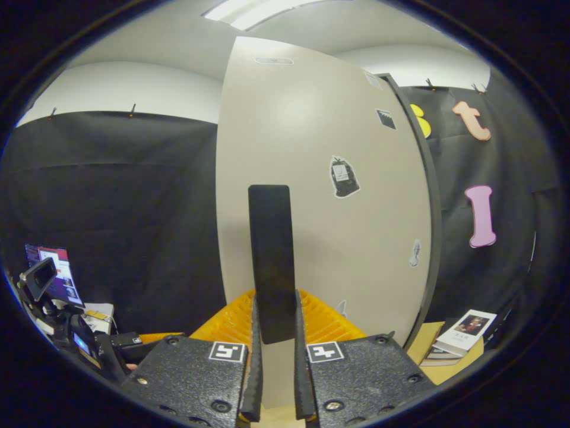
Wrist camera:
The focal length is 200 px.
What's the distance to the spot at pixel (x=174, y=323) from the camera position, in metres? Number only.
0.390

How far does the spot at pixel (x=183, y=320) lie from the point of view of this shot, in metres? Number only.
0.406

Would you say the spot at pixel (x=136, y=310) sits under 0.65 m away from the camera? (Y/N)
Y

